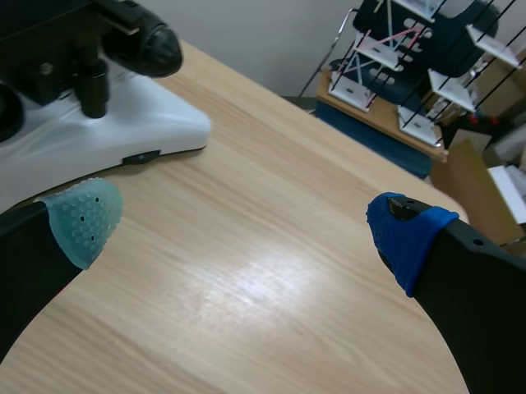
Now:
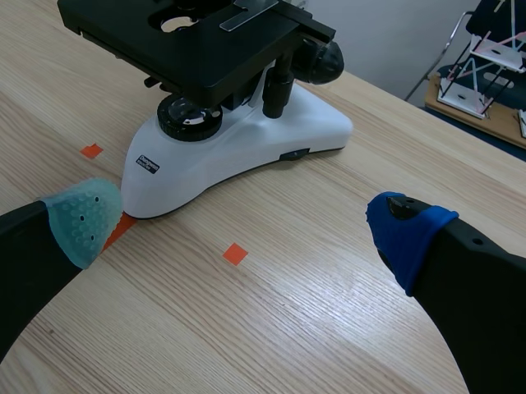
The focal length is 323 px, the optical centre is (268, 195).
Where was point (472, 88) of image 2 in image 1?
[358, 82]
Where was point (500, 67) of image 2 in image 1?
[381, 65]
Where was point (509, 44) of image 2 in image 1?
[388, 44]
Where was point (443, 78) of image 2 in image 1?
[334, 71]
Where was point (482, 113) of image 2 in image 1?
[367, 107]
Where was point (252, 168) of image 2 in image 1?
[88, 175]
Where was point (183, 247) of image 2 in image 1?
out of view
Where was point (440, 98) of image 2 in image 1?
[331, 91]
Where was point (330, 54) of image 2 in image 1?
[162, 43]
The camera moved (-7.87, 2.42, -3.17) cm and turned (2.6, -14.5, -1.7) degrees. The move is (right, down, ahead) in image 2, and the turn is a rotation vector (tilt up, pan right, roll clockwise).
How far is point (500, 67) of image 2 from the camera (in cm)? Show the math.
Same point in image 1: (381, 65)
Lens distortion: too large to triangulate
Estimated depth ≈ 105.1 cm
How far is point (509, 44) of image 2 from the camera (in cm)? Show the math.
Same point in image 1: (388, 44)
Lens distortion: too large to triangulate
Estimated depth ≈ 100.0 cm
